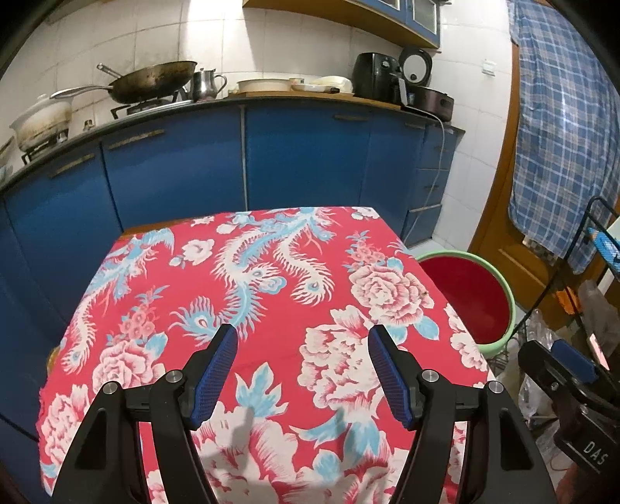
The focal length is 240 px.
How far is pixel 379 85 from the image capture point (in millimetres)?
831

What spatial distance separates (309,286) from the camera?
12.44 inches

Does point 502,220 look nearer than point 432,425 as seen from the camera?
No

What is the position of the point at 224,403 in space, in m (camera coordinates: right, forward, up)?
(-0.075, 0.190, -0.130)

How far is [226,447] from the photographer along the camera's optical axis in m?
0.155

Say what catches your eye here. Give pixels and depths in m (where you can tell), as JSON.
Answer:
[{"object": "bin", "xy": [508, 306], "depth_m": 0.324}, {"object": "wok", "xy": [155, 81]}, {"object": "red floral tablecloth", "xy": [271, 271], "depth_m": 0.338}]

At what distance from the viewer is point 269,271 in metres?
0.339

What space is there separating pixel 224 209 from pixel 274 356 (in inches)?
21.24

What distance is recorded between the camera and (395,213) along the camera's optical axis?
3.647 ft

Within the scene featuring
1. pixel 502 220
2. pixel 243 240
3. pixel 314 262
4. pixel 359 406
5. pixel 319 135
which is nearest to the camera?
pixel 359 406

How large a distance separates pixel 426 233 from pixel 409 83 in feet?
3.159

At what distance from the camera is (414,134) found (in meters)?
0.870

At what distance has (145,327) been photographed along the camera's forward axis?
0.807 ft

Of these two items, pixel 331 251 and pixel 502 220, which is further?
pixel 502 220

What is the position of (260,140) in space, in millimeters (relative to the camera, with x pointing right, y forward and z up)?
(-123, 594, 347)

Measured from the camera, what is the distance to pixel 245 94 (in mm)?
508

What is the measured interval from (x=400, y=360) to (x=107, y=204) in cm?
68.3

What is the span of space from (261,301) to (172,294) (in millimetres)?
129
